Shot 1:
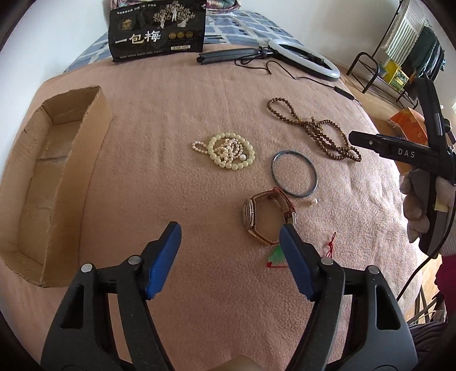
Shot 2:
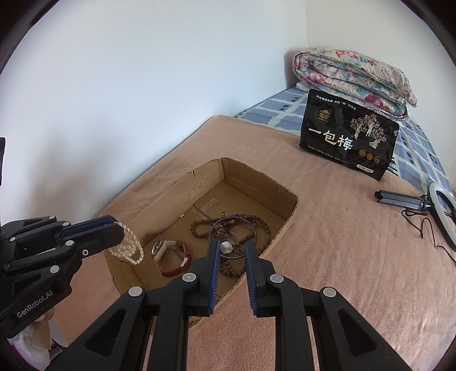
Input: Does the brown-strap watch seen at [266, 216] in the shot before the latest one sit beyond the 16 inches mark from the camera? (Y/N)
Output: N.
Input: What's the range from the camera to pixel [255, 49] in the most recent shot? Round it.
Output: 21 inches.
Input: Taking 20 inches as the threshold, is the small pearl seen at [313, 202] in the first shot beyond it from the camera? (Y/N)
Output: N.
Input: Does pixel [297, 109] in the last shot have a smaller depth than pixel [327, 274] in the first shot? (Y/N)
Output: N.
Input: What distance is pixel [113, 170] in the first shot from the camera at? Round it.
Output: 7 inches.
